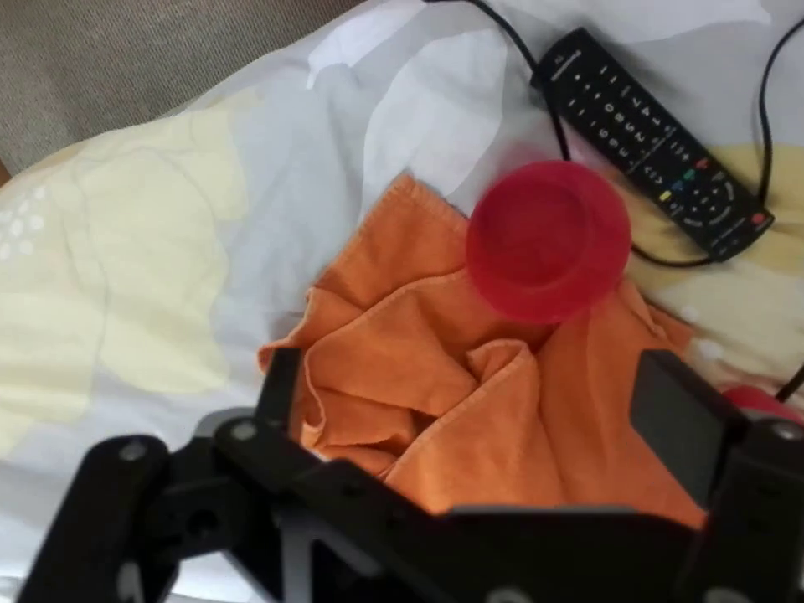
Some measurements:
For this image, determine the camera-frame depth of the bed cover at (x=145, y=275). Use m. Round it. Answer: 0.50 meters
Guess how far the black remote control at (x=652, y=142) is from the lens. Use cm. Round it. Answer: 44 centimeters
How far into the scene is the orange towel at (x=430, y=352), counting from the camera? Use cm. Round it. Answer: 49 centimeters
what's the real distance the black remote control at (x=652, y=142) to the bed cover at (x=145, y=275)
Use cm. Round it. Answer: 40 centimeters
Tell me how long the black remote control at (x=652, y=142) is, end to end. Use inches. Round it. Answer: 8 inches
